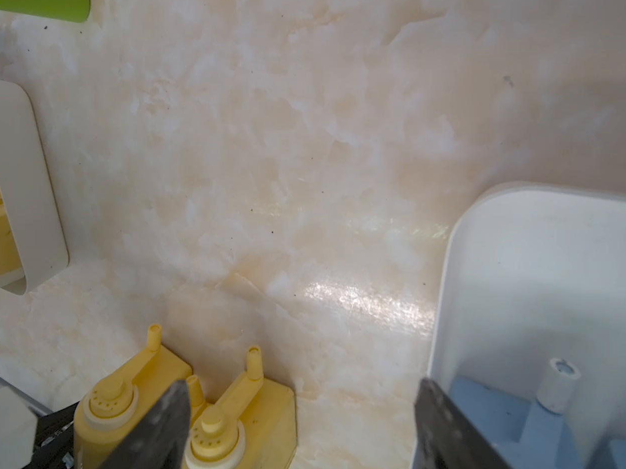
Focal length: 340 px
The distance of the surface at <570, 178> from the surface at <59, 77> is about 34.7 centimetres.
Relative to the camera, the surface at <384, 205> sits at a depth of 18.4 centimetres.
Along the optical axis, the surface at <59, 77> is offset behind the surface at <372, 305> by 5.2 centimetres.
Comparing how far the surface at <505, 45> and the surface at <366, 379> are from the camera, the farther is the surface at <366, 379>.
